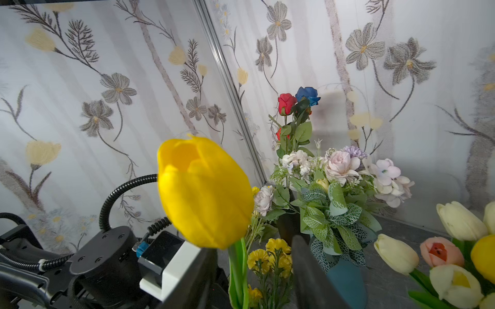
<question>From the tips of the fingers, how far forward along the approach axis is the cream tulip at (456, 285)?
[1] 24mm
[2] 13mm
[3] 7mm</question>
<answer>[1] 24mm</answer>
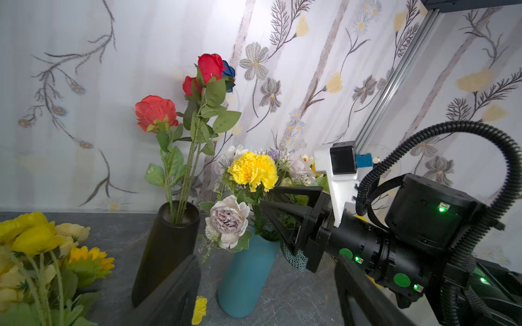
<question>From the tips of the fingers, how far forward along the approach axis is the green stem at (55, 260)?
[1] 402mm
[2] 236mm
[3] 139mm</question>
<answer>[3] 139mm</answer>
